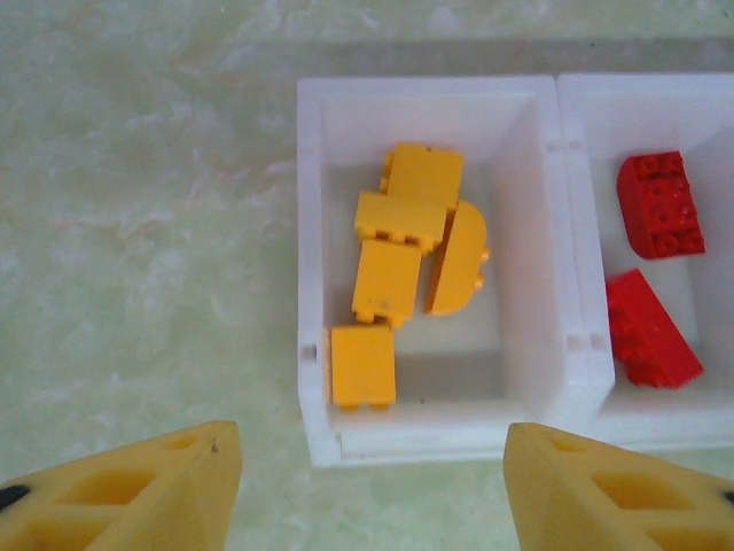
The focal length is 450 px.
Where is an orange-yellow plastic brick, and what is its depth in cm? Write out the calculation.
Pixel: (457, 278)
Edge pixels: (449, 312), (474, 207)
Apparent size = sqrt((474 - 449)^2 + (312 - 207)^2) = 108 px
Real size: about 5.9 cm
Distance = focal length * real size / apparent size = 450 * 5.9 / 108 = 24.6 cm
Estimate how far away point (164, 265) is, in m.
0.268
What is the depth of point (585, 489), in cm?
6.4
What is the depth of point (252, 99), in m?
0.287
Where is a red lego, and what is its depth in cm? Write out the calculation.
Pixel: (654, 188)
Edge pixels: (646, 155), (670, 256)
Apparent size = sqrt((670 - 646)^2 + (256 - 155)^2) = 104 px
Real size: about 6.1 cm
Distance = focal length * real size / apparent size = 450 * 6.1 / 104 = 26.4 cm
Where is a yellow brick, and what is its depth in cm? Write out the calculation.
Pixel: (362, 349)
Edge pixels: (361, 325), (364, 404)
Apparent size = sqrt((364 - 361)^2 + (404 - 325)^2) = 79 px
Real size: about 4.0 cm
Distance = focal length * real size / apparent size = 450 * 4.0 / 79 = 22.8 cm
